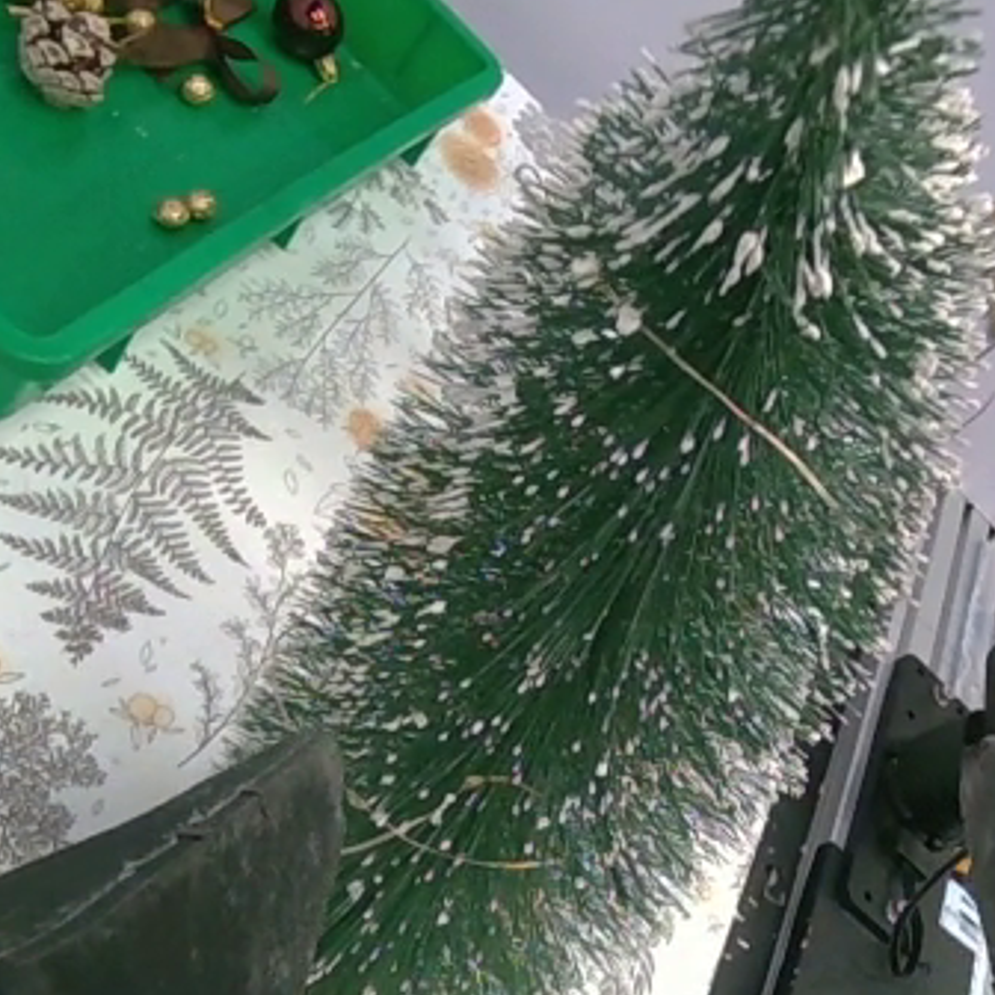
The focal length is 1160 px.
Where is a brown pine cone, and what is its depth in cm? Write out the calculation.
Pixel: (66, 48)
Endpoints: (68, 10), (68, 108)
Apparent size = 108 - 10 = 98 px
Actual size ≈ 3.9 cm
Depth = focal length · actual size / apparent size = 1160 · 3.9 / 98 = 46.2 cm
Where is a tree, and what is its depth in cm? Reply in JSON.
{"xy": [617, 567], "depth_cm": 15.4}
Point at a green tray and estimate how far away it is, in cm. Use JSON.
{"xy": [7, 265], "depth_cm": 45.7}
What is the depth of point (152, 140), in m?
0.53
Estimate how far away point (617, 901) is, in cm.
22.3
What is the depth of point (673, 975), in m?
0.52
